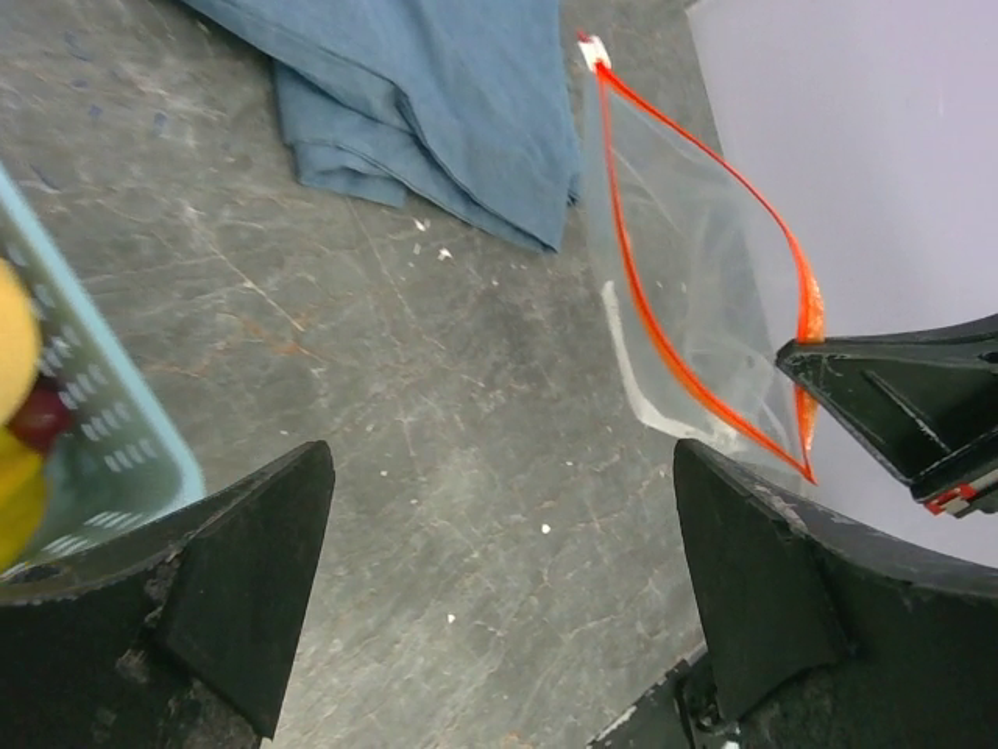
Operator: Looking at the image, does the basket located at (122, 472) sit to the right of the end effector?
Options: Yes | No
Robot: No
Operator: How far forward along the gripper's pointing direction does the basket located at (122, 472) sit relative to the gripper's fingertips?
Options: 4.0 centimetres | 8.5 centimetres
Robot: 4.0 centimetres
